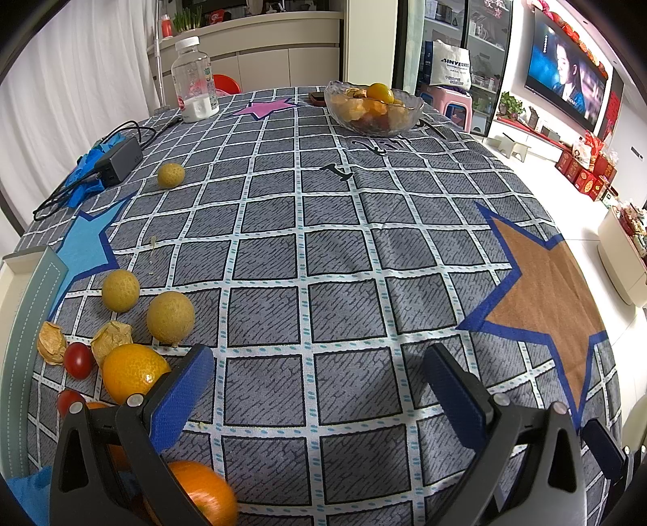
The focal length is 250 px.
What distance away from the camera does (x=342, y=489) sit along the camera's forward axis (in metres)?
0.075

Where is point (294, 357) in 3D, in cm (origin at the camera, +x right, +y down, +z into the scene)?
(-1.1, 3.8, 11.2)

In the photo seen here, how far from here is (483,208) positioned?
17.7 cm

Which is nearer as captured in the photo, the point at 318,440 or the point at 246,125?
the point at 318,440

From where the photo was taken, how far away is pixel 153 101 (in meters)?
0.963

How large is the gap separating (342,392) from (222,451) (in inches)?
2.44

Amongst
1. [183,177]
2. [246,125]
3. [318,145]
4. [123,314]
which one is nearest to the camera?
[123,314]

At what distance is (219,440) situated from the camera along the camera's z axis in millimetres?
87

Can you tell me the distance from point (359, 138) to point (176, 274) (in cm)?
23.5

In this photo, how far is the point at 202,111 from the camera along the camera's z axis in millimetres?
321

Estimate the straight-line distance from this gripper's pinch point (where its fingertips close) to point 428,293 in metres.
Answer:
0.068

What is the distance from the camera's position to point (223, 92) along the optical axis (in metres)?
0.915

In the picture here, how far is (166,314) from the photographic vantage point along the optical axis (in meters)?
0.103

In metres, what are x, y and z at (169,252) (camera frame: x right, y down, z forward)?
(-0.103, -0.017, 0.151)

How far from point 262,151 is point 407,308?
0.208 metres

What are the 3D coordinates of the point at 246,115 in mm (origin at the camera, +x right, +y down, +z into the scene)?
(-108, -246, 313)

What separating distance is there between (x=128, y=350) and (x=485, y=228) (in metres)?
0.243

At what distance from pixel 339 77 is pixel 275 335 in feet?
5.102

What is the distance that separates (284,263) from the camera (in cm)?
14.5

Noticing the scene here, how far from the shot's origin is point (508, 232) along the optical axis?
160 millimetres

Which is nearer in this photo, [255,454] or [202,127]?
[255,454]

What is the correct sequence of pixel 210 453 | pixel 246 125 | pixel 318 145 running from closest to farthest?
1. pixel 210 453
2. pixel 318 145
3. pixel 246 125

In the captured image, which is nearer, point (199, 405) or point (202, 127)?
point (199, 405)

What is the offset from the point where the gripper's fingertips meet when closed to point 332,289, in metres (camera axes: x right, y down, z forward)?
(0.008, -0.028, 0.002)

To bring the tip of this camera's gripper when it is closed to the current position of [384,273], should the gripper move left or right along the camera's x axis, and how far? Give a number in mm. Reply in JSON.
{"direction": "right", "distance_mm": 39}

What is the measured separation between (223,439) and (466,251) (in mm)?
183

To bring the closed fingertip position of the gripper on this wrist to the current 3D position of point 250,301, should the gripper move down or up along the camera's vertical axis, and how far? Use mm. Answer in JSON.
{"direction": "up", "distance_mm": 22}
